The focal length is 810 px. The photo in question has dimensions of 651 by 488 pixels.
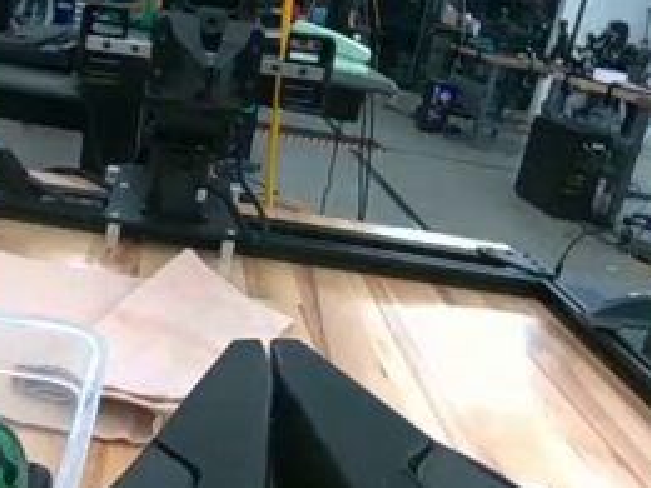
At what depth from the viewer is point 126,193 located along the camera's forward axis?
0.758 m

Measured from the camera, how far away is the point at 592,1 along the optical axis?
530.8 centimetres

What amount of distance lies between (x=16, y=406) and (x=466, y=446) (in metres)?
0.271

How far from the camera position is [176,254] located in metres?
0.727

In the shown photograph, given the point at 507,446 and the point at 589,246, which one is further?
the point at 589,246

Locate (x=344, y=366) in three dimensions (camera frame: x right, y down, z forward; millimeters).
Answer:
(11, 86, 583)

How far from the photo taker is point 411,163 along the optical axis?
17.051 ft

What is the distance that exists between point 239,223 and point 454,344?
23.0cm

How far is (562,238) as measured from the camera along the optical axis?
4.225 metres

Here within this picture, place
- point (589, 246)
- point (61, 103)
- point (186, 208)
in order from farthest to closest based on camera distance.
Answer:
1. point (589, 246)
2. point (61, 103)
3. point (186, 208)

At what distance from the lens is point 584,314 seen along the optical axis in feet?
2.490

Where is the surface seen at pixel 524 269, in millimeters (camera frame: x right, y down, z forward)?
(199, 25, 874)

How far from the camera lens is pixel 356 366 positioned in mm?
589

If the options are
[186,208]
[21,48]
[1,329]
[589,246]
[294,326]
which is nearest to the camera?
[1,329]

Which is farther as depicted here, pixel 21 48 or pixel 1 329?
pixel 21 48

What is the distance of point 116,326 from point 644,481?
0.344 meters

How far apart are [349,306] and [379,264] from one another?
119 millimetres

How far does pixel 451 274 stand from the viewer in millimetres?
825

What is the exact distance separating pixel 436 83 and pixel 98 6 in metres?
4.826

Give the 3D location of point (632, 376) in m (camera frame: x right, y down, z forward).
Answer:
(0.231, 0.101, 0.664)

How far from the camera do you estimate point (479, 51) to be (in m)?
5.126

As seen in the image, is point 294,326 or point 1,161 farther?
point 1,161

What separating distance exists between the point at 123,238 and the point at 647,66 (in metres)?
4.827
